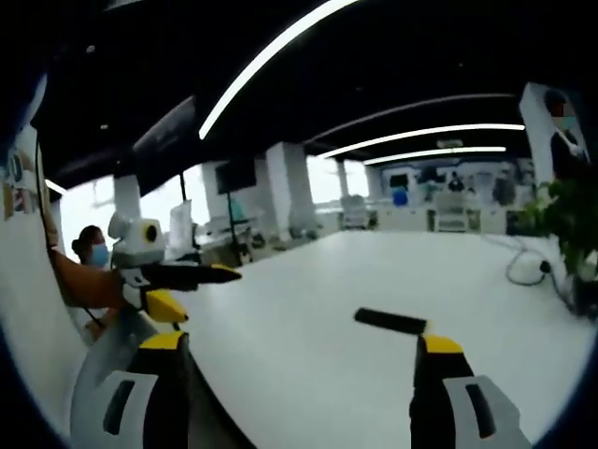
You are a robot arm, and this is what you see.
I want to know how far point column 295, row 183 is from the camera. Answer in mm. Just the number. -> 4168
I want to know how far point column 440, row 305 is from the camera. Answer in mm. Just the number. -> 336
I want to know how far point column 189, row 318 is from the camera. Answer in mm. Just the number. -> 447
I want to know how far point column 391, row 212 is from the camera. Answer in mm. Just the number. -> 2855
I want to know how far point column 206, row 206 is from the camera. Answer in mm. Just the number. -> 3691
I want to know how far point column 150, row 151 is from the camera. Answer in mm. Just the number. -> 726
